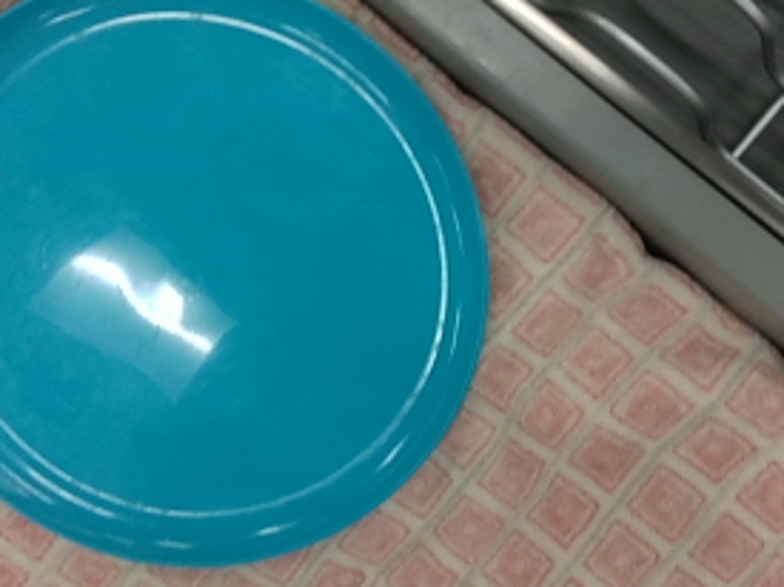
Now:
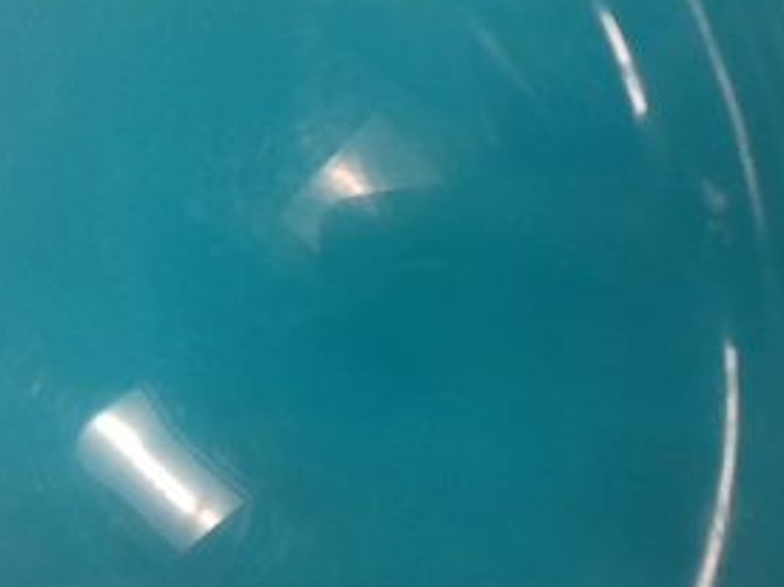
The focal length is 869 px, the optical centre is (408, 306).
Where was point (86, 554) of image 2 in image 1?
[227, 356]
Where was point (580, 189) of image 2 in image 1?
[401, 193]
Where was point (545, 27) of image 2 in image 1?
[386, 149]
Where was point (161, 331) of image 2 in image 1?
[258, 260]
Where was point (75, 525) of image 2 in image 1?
[221, 346]
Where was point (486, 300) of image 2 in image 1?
[377, 229]
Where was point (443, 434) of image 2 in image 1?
[367, 275]
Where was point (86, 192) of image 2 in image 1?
[224, 214]
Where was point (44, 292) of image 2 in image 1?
[205, 254]
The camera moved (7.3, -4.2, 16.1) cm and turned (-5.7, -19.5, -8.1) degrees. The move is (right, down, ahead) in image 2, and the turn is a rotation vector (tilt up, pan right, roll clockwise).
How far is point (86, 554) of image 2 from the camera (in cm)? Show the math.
Same point in image 1: (227, 356)
Lens distortion: small
Corrected for the turn = (227, 356) rotated by (5.7, 19.5, 8.1) degrees = (526, 264)
Shift in x = 526 - 86 = 440 px
Pixels from centre = 526 - 408 = 118 px
Depth = (focal length · move right - pixels from centre · move ahead) / shift = (869 · 7.3 - 118 · 16.1) / 440 = (6343.7 - 1899.8) / 440 = 4443.9 / 440 = 10.1 cm
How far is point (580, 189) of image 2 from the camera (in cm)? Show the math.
Same point in image 1: (401, 193)
Lens distortion: small
Corrected for the turn = (401, 193) rotated by (5.7, 19.5, 8.1) degrees = (734, 116)
Shift in x = 734 - 580 = 154 px
Pixels from centre = 734 - 408 = 326 px
Depth = (focal length · move right - pixels from centre · move ahead) / shift = (869 · 7.3 - 326 · 16.1) / 154 = (6343.7 - 5248.6) / 154 = 1095.1 / 154 = 7.1 cm
